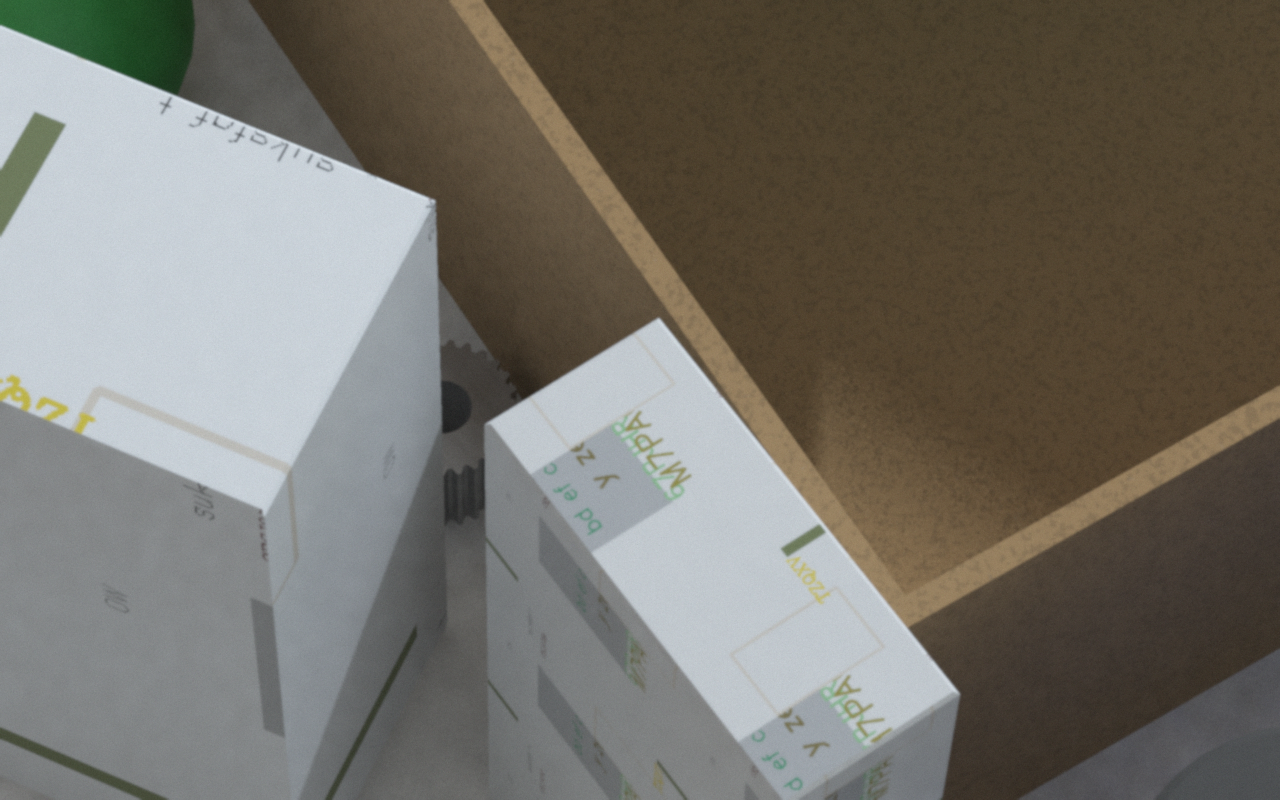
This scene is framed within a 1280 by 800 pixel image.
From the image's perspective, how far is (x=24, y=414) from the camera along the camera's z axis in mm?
926

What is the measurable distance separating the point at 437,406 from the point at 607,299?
0.138 feet

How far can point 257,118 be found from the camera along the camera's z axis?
1.156 meters

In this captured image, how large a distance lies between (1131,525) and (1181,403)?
0.135m

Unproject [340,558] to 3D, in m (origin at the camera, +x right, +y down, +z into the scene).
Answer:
(-0.055, 0.029, 0.985)

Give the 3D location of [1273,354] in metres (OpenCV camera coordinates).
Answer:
(0.133, -0.010, 1.131)

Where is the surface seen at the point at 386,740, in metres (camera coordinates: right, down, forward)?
(-0.051, 0.069, 1.089)

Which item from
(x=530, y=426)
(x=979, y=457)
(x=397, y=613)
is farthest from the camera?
(x=979, y=457)

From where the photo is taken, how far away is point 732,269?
3.732 ft

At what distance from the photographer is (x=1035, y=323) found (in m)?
1.133

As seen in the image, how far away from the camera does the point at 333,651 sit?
1010mm

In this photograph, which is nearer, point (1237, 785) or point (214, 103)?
point (1237, 785)

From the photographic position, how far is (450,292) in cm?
113.6

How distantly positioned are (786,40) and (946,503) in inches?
4.55

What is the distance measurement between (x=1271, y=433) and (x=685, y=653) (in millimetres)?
138

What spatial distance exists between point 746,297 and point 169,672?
19.0 cm

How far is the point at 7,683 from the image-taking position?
1.037 meters

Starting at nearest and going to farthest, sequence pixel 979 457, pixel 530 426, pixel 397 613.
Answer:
1. pixel 530 426
2. pixel 397 613
3. pixel 979 457

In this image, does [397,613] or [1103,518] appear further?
[397,613]

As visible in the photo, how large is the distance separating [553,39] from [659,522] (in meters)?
0.253

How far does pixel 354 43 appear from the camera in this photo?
1107 mm

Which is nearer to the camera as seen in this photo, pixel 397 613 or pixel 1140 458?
pixel 397 613

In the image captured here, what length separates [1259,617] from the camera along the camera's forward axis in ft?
3.539
